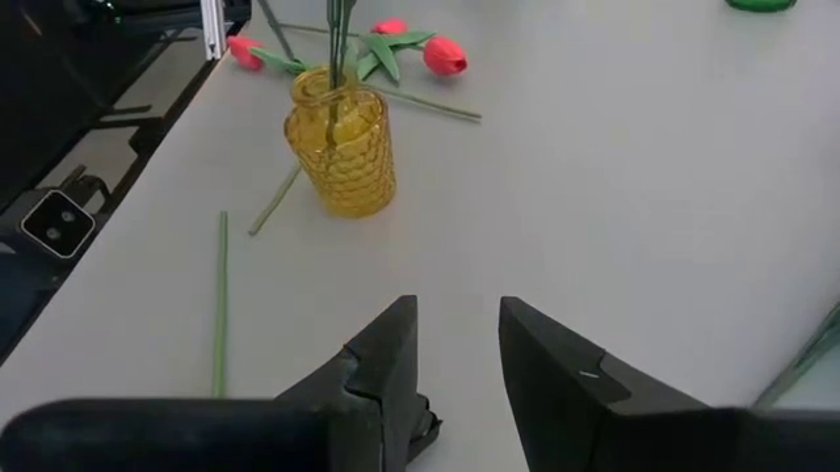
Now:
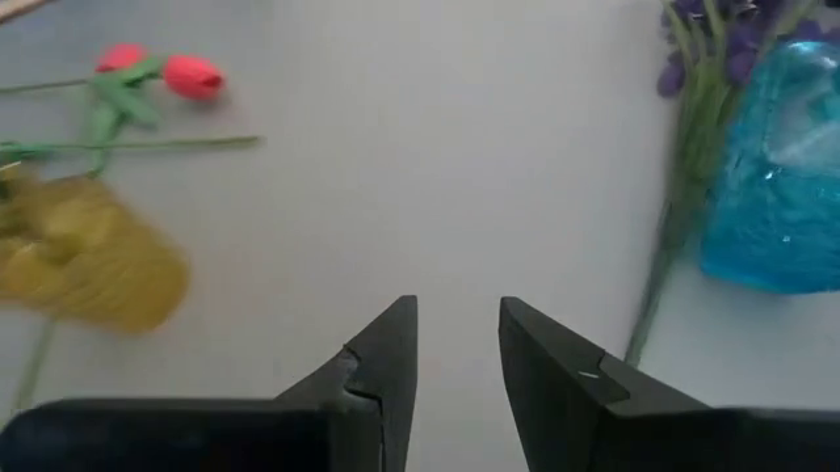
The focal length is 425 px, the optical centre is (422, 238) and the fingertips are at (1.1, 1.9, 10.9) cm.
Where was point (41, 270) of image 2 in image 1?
[322, 141]
